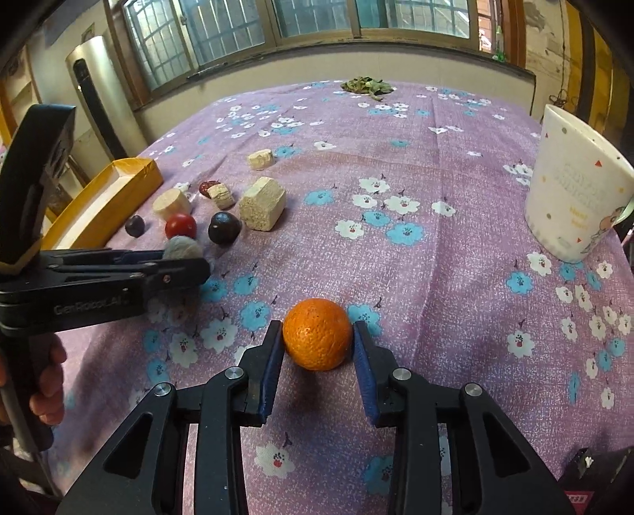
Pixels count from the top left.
Measured across, the orange located at [317, 333] comes to 3.1 centimetres.
The orange located at [317, 333] has a depth from the camera of 10.1 centimetres.
